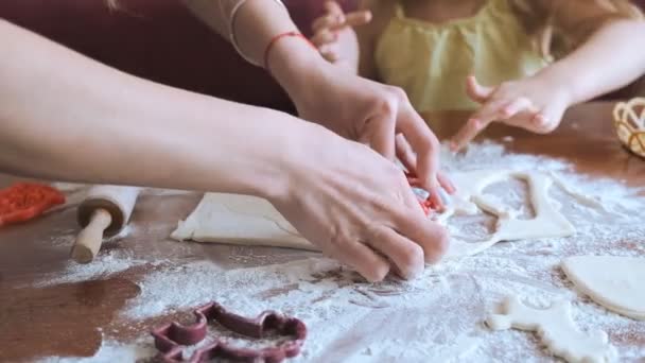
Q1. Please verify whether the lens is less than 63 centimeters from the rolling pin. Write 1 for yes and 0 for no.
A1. 0

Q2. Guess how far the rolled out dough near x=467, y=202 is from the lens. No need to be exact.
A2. 118 centimeters

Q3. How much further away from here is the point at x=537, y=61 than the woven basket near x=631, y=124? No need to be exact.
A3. 29 centimeters

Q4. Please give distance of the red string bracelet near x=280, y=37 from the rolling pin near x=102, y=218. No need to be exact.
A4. 29 centimeters

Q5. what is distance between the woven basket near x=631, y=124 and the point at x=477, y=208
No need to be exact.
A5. 30 centimeters

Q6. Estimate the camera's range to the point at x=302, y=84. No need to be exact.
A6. 120 centimeters

